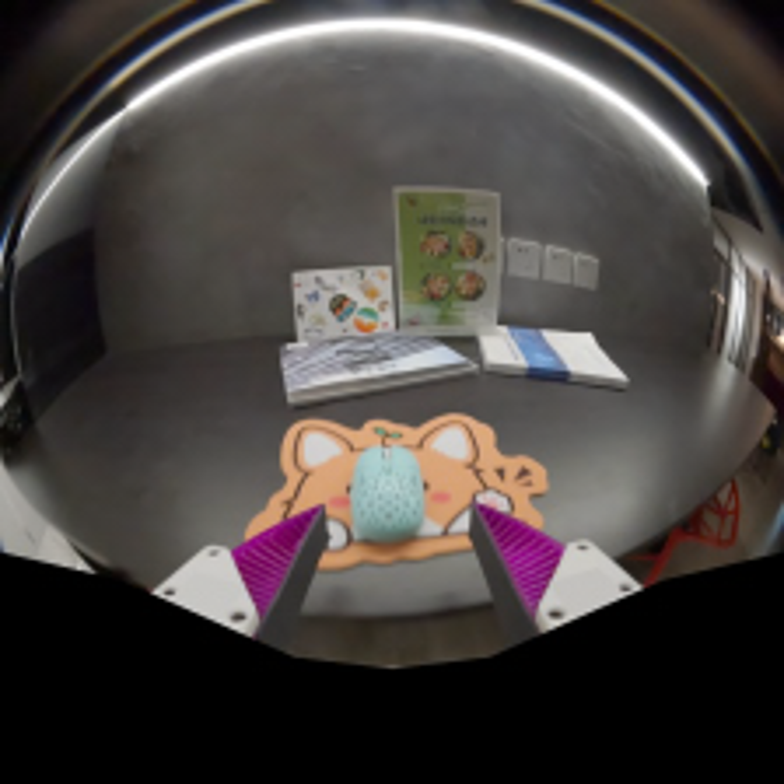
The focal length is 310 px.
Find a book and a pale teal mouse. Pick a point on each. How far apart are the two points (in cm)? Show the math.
Book: pixel (554, 355), depth ~ 53.0 cm
Pale teal mouse: pixel (386, 495), depth ~ 22.0 cm
Offset in the image plane ~ 34.9 cm
Depth offset = 53.0 - 22.0 = 31.0 cm
Distance = sqrt(offset in the image plane**2 + depth offset**2) = sqrt(34.9**2 + 31.0**2) = 46.7 cm
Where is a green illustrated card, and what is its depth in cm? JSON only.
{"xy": [446, 239], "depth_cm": 54.2}
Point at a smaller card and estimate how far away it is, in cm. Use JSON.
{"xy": [351, 299], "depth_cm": 62.3}
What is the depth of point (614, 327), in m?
0.727
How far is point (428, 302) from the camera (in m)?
0.603
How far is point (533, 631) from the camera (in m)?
0.055
